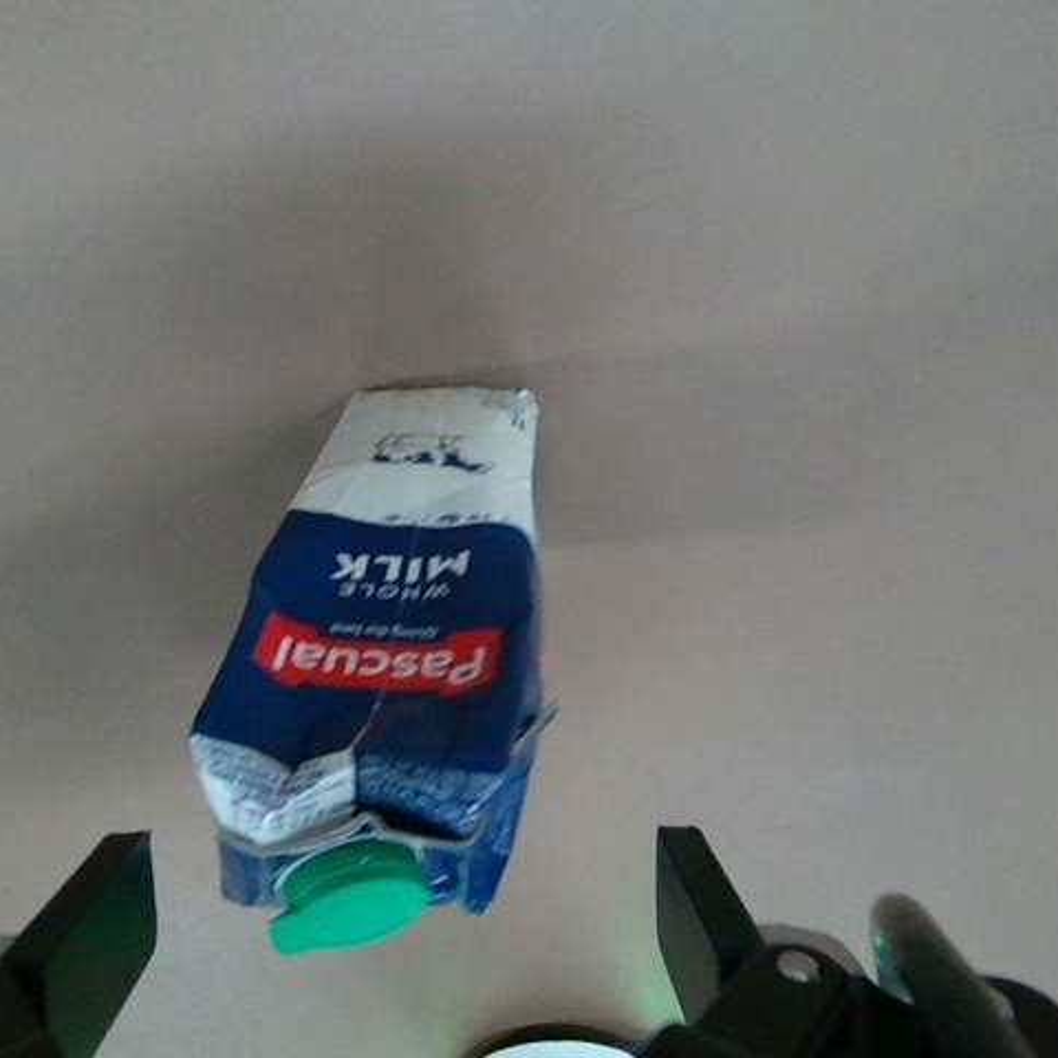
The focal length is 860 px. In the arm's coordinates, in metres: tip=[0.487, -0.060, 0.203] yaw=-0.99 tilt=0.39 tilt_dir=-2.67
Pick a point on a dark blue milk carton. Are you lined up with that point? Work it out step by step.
Dark blue milk carton: pixel (371, 717)
Going straight down, the gripper lands at: (408, 819)
Gap right in the picture ≈ -0.008 m
Gap up in the picture ≈ 0.016 m
Picture right, in the arm's axes = (cos(yaw), sin(yaw)) = (cos(-0.99), sin(-0.99)) = (0.549, -0.836)
Picture up, in the arm's axes = (-sin(yaw), cos(yaw)) = (0.836, 0.549)
Move = gap right × picture right + gap up × picture up = -0.008 × (0.549, -0.836) + 0.016 × (0.836, 0.549) = (0.009, 0.015) m
Target = tip + move = (0.487, -0.060) + (0.009, 0.015) = (0.496, -0.045) m
Length of the move = √(0.009² + 0.015²) = 0.017 m
Lined up (within 0.02 m)? 0.017 < 0.02, so yes
